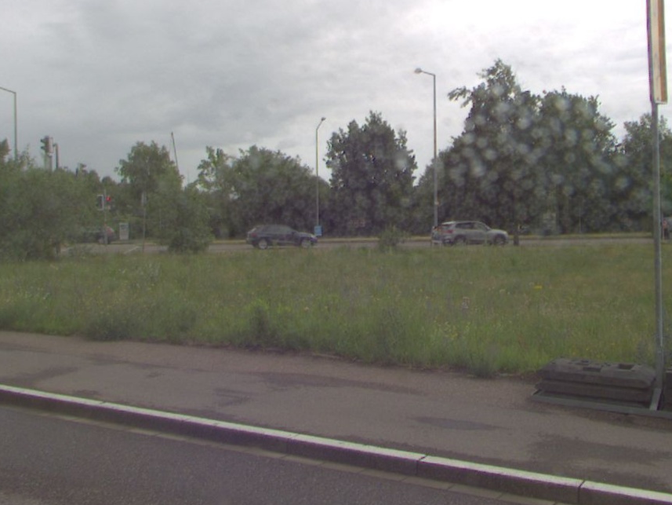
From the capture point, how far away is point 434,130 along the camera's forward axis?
142 ft

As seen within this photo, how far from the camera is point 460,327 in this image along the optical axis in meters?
8.33

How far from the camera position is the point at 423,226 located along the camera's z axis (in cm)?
7699

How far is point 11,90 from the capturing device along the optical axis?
49.5m

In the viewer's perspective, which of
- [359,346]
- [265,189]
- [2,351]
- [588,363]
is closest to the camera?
[588,363]

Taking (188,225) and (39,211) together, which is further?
(188,225)

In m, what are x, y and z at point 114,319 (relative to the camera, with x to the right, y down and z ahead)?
(-2.75, 0.80, 9.64)

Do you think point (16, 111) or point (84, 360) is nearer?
point (84, 360)

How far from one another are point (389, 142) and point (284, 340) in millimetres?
59485

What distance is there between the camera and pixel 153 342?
9.32 meters

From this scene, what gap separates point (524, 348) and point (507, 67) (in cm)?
4093

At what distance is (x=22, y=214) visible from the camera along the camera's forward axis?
25895 millimetres

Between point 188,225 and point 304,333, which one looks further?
point 188,225

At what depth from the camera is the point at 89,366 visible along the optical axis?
805 cm

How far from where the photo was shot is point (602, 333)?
9036 millimetres

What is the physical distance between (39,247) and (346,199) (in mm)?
45935

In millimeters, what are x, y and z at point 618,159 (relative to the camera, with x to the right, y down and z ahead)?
(25811, -8245, 70046)

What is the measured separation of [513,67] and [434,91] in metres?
5.74

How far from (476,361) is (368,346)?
49.9 inches

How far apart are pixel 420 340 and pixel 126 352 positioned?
11.0 feet

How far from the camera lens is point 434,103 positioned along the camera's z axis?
4308 cm

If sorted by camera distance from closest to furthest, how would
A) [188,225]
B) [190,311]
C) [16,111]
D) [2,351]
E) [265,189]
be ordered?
1. [2,351]
2. [190,311]
3. [188,225]
4. [16,111]
5. [265,189]

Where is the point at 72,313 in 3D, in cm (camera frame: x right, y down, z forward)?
(-374, 83, 1099)
